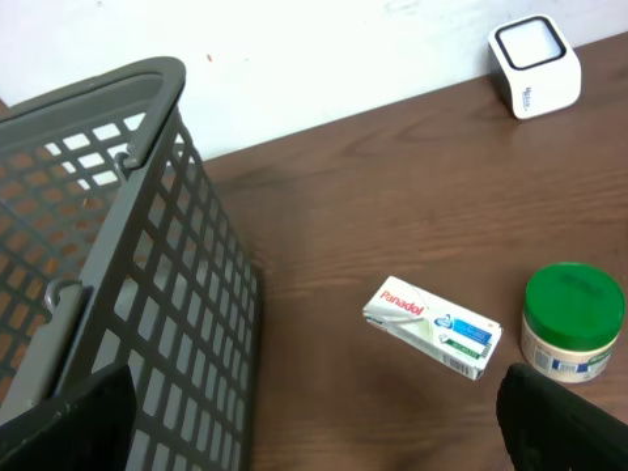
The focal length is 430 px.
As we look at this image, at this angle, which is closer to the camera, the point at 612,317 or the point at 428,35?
the point at 612,317

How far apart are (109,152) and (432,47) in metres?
0.487

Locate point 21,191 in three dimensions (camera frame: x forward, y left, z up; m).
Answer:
(0.428, 0.296, 0.044)

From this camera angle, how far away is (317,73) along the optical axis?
2.180ft

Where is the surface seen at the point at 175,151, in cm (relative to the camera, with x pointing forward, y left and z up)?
(33.2, 10.8, 6.6)

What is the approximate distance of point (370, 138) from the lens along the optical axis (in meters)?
0.657

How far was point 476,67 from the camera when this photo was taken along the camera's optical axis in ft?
2.178

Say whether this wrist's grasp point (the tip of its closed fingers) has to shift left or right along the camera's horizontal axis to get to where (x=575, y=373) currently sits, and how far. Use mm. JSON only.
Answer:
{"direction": "right", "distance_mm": 203}

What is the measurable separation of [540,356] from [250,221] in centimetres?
40.9

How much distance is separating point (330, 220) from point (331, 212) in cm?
1.5

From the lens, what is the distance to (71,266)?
0.489m

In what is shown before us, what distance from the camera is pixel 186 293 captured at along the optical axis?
30.2 centimetres

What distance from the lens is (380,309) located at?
419 millimetres

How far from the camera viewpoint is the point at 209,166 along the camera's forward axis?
75.0cm

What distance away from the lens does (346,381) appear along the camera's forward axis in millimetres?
411

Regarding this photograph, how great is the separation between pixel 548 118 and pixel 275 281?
1.384 ft

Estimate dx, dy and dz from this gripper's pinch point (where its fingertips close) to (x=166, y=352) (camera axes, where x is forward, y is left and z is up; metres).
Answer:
(0.178, 0.094, -0.042)

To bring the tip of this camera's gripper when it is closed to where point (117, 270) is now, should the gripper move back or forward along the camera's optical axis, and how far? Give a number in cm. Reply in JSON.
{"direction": "forward", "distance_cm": 11.6}

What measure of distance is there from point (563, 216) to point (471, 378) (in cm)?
21.5

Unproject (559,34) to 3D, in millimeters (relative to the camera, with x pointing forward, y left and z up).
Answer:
(549, -321, 263)

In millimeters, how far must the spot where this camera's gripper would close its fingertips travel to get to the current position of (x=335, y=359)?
348

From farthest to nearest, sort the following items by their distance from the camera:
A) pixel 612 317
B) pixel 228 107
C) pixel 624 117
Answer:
pixel 228 107
pixel 624 117
pixel 612 317

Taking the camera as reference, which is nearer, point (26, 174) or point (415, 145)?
point (26, 174)

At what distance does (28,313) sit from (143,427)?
29.6 centimetres

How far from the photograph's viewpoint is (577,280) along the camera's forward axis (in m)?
0.317

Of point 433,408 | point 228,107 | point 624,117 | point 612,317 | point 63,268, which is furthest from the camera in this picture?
point 228,107

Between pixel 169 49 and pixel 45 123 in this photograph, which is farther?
pixel 169 49
